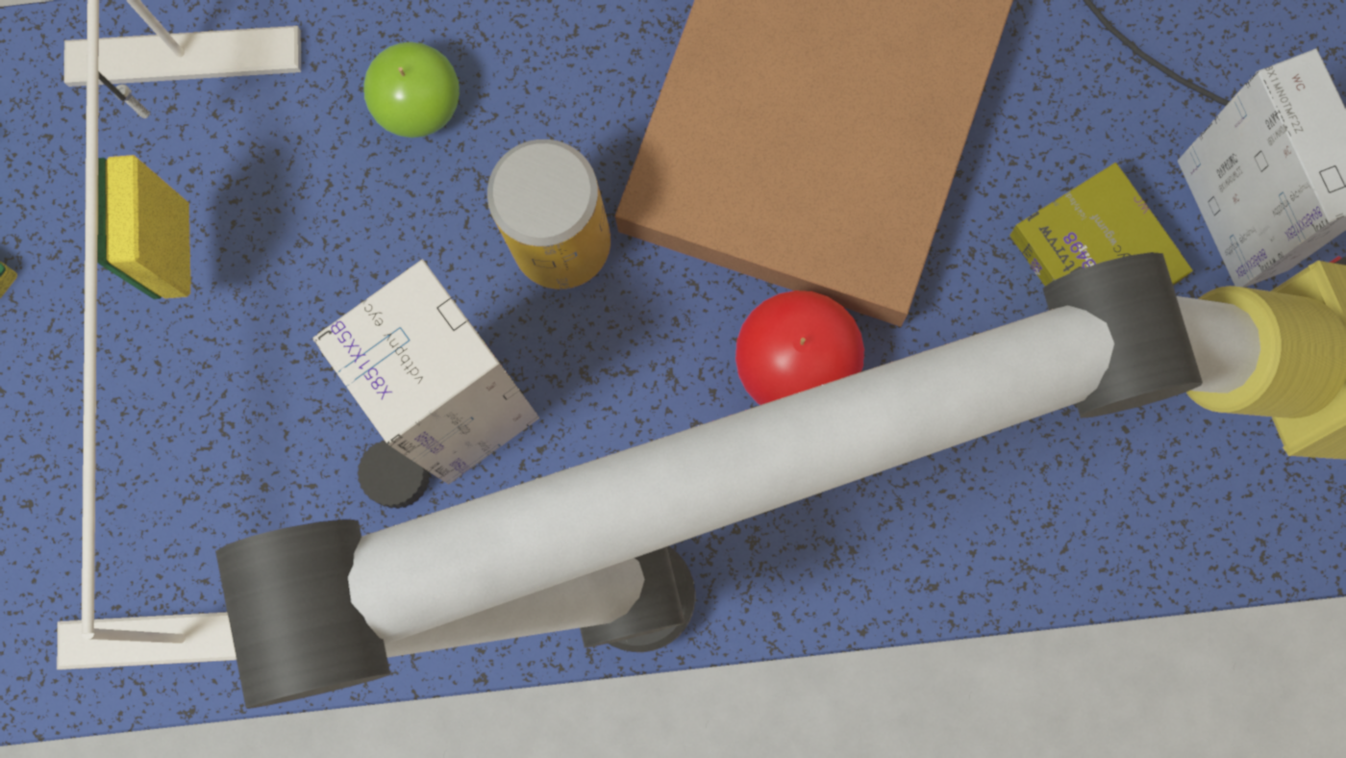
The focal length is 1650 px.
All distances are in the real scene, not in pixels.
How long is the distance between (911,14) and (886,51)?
0.099 ft

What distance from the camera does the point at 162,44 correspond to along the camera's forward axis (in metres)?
1.118

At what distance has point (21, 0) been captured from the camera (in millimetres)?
1910

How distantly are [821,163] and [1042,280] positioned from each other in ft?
0.543

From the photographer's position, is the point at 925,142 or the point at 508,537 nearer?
the point at 508,537

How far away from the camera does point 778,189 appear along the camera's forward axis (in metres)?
1.058

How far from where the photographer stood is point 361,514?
1.071 metres

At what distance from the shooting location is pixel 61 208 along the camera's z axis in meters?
1.113

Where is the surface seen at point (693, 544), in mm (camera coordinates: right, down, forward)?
(13, 107, 1060)

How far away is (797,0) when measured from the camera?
1080mm

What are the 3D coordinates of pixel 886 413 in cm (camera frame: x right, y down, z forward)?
(8.7, 1.4, 66.8)

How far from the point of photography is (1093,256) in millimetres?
1056

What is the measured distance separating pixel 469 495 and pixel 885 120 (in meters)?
0.363

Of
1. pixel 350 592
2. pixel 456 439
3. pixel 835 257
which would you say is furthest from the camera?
pixel 835 257

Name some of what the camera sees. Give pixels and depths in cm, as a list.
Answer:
- can (550, 213): 97.5 cm
- bolt (133, 101): 101.4 cm

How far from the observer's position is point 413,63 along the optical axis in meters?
1.063

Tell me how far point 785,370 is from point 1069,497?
0.210 metres

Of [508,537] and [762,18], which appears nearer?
[508,537]
